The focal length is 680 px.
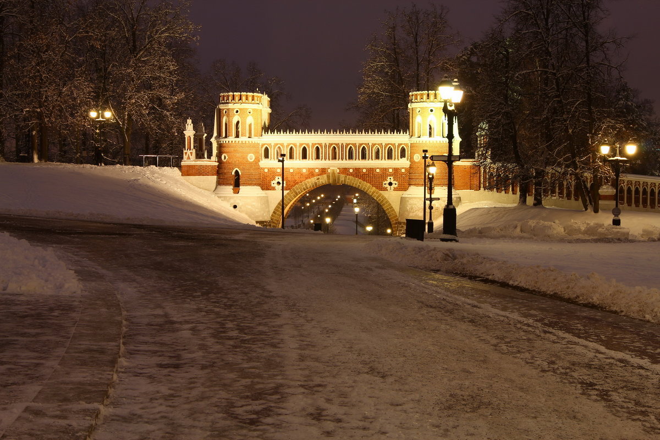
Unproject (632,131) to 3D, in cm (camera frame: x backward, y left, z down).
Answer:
(-2964, -1323, -386)

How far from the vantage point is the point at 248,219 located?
1743 inches

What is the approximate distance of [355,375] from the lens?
5.62 metres

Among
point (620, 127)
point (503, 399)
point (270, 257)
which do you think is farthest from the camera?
point (620, 127)

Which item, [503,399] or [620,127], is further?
[620,127]

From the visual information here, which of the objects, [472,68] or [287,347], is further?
[472,68]

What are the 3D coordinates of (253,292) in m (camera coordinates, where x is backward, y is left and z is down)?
(-9.70, 1.10, 1.04)

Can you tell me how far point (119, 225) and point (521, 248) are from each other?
525 inches

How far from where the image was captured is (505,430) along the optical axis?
4438 mm

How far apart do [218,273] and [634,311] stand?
258 inches

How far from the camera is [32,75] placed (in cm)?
3909

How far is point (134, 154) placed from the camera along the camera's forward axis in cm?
6569

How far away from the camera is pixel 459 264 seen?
42.4 ft

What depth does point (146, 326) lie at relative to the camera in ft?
23.8

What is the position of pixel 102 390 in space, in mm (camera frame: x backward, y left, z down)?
(-4797, 1612, 1203)

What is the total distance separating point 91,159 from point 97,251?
48.6 m

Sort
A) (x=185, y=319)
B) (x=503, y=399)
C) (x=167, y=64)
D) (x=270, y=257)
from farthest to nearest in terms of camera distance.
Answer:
(x=167, y=64) → (x=270, y=257) → (x=185, y=319) → (x=503, y=399)

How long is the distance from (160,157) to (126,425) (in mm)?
54225

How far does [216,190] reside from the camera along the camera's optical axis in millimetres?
46906

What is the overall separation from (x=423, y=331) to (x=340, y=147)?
40.6 metres

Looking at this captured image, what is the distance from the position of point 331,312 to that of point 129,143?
41.0m

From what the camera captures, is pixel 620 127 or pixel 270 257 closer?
pixel 270 257

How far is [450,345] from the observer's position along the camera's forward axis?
22.1 feet
